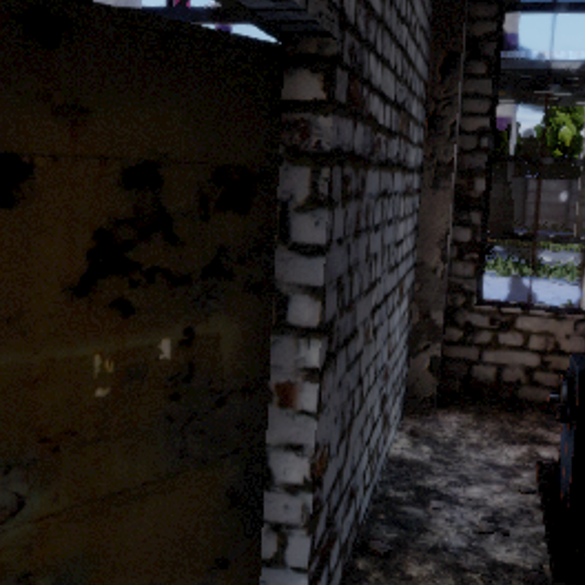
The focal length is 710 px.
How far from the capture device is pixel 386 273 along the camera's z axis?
6612 mm

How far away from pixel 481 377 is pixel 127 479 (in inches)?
292

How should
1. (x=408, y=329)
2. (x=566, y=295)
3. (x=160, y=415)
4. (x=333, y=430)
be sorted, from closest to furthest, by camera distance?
(x=160, y=415), (x=333, y=430), (x=408, y=329), (x=566, y=295)

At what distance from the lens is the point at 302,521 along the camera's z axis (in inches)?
169

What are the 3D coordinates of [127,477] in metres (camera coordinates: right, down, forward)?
(-0.81, 0.91, 3.63)

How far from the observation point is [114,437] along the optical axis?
3.53 meters

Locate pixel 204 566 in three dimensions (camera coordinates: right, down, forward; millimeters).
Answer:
(-482, 1519, 4096)

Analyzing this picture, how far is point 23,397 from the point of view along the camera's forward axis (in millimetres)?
3172

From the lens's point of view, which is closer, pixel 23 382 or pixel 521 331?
pixel 23 382

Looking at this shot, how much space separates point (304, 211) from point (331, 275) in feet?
1.48

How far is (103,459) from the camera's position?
3510mm

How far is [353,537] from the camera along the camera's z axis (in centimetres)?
601

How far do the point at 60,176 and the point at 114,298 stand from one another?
2.06 ft

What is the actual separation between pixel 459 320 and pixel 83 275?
7.63 m

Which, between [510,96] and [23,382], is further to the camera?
[510,96]

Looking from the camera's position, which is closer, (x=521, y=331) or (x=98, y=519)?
(x=98, y=519)

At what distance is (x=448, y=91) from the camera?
8.89 m

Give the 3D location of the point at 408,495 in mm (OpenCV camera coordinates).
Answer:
(1179, 2010, 7203)

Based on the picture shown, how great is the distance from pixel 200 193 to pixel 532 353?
7466 mm

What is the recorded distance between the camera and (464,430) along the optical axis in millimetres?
8983

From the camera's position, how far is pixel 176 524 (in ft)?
12.8

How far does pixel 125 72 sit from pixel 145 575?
100.0 inches

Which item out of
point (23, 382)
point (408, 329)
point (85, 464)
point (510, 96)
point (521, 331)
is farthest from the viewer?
point (510, 96)
